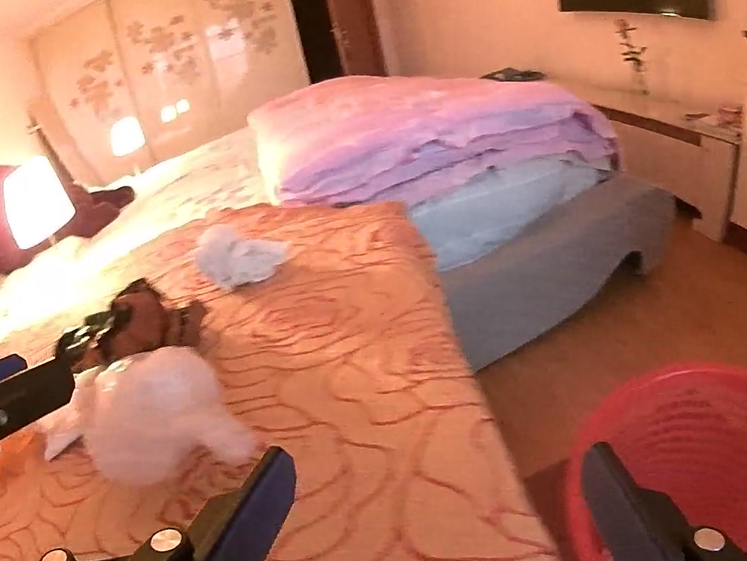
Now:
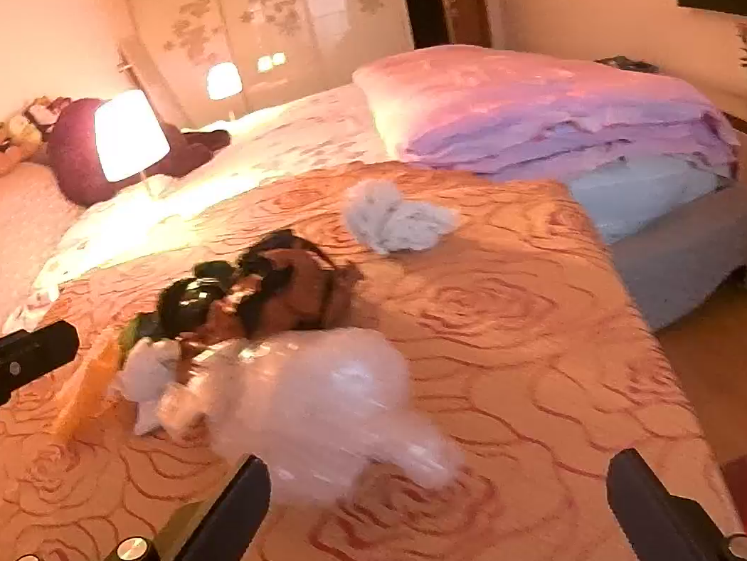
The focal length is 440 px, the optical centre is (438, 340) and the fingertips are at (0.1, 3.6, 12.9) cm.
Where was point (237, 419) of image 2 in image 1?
[95, 428]
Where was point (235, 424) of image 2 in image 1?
[94, 433]
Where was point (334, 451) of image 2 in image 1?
[157, 442]
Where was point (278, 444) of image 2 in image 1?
[119, 442]
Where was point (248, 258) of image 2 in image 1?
[113, 304]
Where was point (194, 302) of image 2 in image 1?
[76, 346]
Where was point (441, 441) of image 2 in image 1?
[238, 427]
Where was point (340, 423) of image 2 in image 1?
[161, 419]
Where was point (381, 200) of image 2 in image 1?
[221, 242]
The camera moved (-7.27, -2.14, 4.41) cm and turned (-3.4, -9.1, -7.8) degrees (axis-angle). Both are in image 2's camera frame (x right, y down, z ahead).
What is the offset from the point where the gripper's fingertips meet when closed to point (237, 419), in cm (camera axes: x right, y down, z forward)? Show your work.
Same point in image 1: (95, 428)
Lens distortion: noticeable, but triangulation still works here
Without the rotation = (95, 428) rotated by (3.4, 9.1, 7.8) degrees = (192, 356)
Parallax in y = 356 - 419 = -63 px
Pixels from centre = 356 - 340 = 16 px
Depth = (focal length * move down - pixels from centre * move ahead) / parallax = (440 * (-2.14) - 16 * 4.41) / (-63) = (-941.6 - 70.56) / (-63) = -1012.16 / (-63) = 16.1 cm
Right of the camera ≈ -8.1 cm
Down from the camera ≈ 3.2 cm
From the fingertips = (right, down, depth) - fingertips = (-8.1, 3.2, 16.1) - (0.1, 3.6, 12.9) = (-8.2, -0.4, 3.2) cm
Between the fingers? no
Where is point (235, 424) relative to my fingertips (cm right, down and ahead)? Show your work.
Same point in image 1: (94, 433)
Lens distortion: noticeable, but triangulation still works here
Without the rotation = (94, 433) rotated by (3.4, 9.1, 7.8) degrees = (190, 360)
Parallax in y = 360 - 424 = -64 px
Pixels from centre = 360 - 340 = 20 px
Depth = (focal length * move down - pixels from centre * move ahead) / parallax = (440 * (-2.14) - 20 * 4.41) / (-64) = (-941.6 - 88.2) / (-64) = -1029.8 / (-64) = 16.1 cm
Right of the camera ≈ -8.2 cm
Down from the camera ≈ 3.4 cm
From the fingertips = (right, down, depth) - fingertips = (-8.2, 3.4, 16.1) - (0.1, 3.6, 12.9) = (-8.3, -0.2, 3.2) cm
Between the fingers? no
